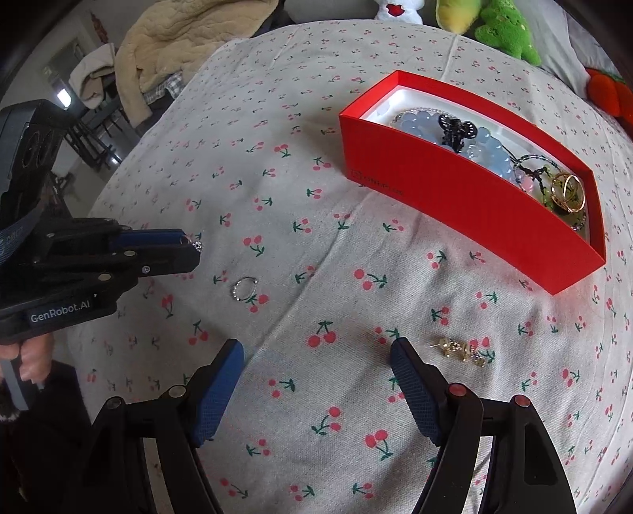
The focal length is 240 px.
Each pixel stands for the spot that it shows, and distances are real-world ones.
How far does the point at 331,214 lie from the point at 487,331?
4.70 inches

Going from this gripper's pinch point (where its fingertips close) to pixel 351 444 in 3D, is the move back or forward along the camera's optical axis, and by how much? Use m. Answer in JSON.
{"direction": "back", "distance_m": 0.030}

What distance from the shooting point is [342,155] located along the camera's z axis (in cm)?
17.3

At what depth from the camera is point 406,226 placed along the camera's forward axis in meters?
0.142

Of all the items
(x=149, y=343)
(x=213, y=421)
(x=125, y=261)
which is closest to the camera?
(x=213, y=421)

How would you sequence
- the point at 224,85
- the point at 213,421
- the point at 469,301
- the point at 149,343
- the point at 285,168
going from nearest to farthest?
1. the point at 213,421
2. the point at 469,301
3. the point at 149,343
4. the point at 285,168
5. the point at 224,85

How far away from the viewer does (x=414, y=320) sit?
0.124 m

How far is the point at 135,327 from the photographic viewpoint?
5.79 inches

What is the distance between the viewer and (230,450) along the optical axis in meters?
0.103

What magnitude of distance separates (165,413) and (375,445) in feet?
0.316

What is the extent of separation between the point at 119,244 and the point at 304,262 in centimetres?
12.6

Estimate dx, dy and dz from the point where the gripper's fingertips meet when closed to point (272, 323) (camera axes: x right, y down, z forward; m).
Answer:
(-0.026, -0.011, 0.004)

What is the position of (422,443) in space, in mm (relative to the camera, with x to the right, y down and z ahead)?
(52, 83, 93)

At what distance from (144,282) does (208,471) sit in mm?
148

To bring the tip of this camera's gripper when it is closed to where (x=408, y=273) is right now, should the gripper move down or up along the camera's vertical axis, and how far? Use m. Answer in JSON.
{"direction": "up", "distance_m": 0.039}

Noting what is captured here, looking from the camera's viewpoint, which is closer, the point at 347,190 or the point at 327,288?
the point at 327,288

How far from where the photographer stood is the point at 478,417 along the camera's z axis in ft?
0.179

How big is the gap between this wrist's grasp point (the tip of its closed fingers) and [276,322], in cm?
2.7

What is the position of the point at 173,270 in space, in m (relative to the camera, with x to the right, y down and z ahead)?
(-0.088, -0.005, 0.129)

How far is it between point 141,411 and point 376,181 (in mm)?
175

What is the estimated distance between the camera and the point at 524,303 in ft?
0.355

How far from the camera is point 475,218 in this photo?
11.7cm

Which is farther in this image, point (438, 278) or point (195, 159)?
point (195, 159)

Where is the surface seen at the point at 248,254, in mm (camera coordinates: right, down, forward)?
(-45, -16, 154)

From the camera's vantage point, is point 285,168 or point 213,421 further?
point 285,168

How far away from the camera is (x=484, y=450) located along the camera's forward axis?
8.1 cm

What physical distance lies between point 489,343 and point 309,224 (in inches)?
5.15
